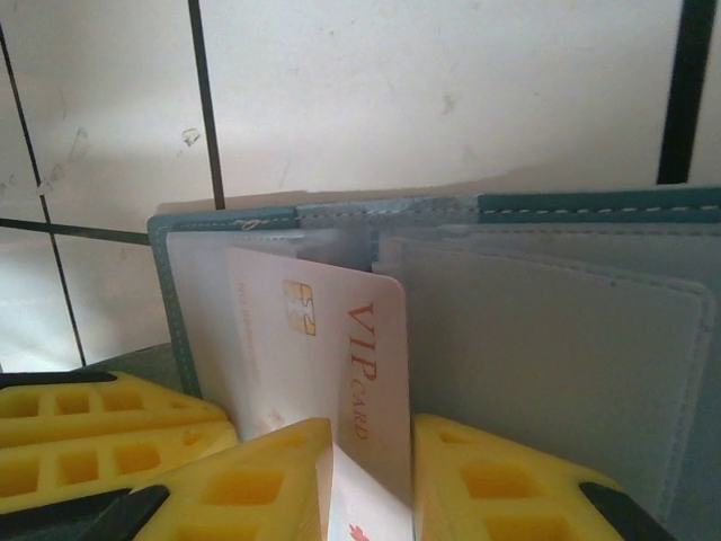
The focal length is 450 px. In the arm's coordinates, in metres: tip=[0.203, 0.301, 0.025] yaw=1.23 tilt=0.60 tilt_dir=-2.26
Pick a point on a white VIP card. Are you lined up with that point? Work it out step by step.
White VIP card: at (321, 327)
Going straight down, the gripper lands at: (370, 439)
Gap right in the image ≈ -0.010 m
Gap up in the image ≈ 0.024 m
Image right, in the arm's axes = (cos(yaw), sin(yaw)) = (cos(1.23), sin(1.23)) = (0.334, 0.942)
Image up, in the arm's axes = (-sin(yaw), cos(yaw)) = (-0.942, 0.334)
Move = gap right × image right + gap up × image up = -0.010 × (0.334, 0.942) + 0.024 × (-0.942, 0.334) = (-0.026, -0.001) m
Goal = tip + move = (0.203, 0.301) + (-0.026, -0.001) = (0.177, 0.300) m
Length of the move = √((-0.026)² + (-0.001)²) = 0.026 m
Lined up (within 0.02 m)? 0.026 ≥ 0.02, so no
